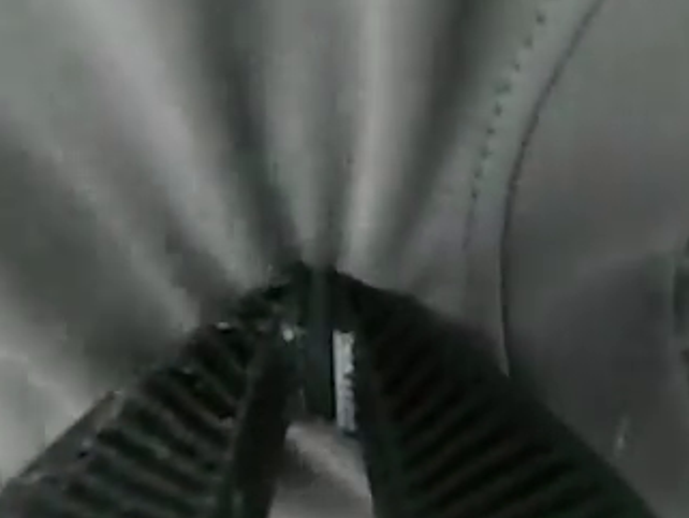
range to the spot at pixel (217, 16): 4 inches
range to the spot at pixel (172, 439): 4 inches
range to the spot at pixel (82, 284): 5 inches
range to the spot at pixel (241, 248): 5 inches
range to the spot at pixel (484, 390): 4 inches
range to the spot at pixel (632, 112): 4 inches
